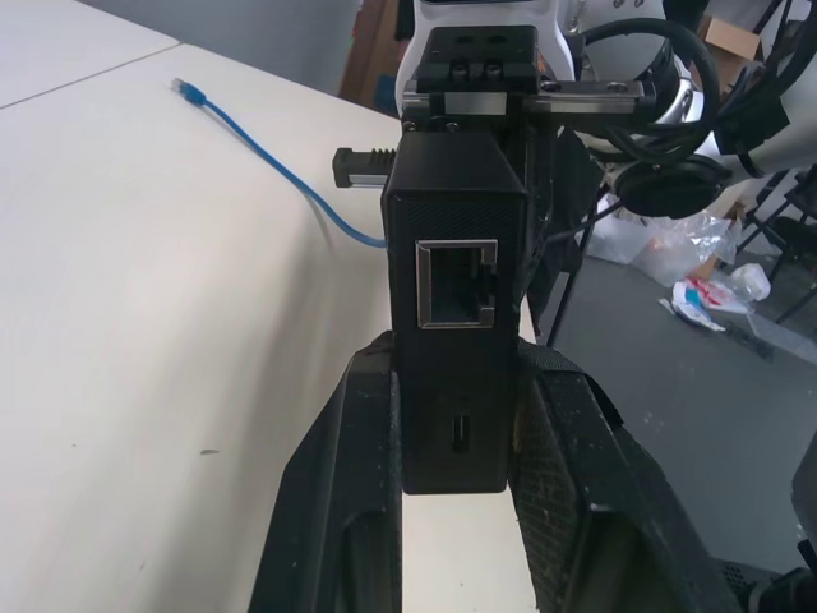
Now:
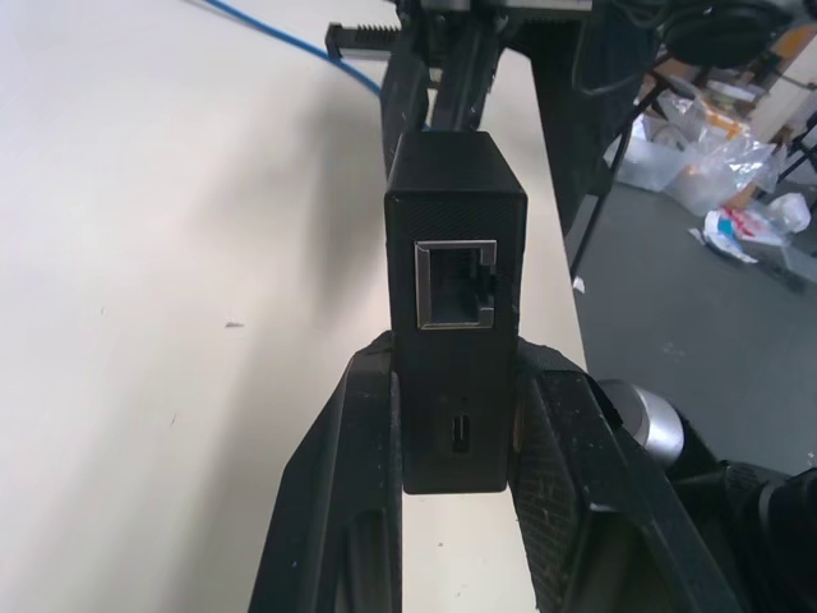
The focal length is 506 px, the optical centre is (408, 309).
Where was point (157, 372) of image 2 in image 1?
[122, 507]
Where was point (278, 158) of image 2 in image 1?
[255, 267]
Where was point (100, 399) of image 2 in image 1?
[58, 543]
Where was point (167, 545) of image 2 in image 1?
out of view
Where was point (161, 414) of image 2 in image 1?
[124, 556]
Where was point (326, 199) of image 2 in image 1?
[301, 308]
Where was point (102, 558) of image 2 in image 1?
out of view
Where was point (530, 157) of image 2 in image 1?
hidden
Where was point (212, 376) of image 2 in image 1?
[180, 508]
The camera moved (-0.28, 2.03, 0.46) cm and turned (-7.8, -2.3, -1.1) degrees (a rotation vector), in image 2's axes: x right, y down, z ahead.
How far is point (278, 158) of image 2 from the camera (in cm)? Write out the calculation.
In image 1: (255, 267)
Lens distortion: small
With the camera's turn undone = (255, 267) rotated by (7.8, 2.3, 1.1) degrees = (275, 194)
Parallax in y = 194 - 158 = 36 px
Pixels from centre = 194 - 309 = -115 px
Depth = (focal length * move down - pixels from centre * move ahead) / parallax = (506 * 2.03 - (-115) * 0.46) / 36 = (1027.18 - (-52.9)) / 36 = 1080.08 / 36 = 30.0 cm
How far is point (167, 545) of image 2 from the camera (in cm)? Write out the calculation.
In image 1: out of view, so can't triangulate
Depth: about 14.6 cm
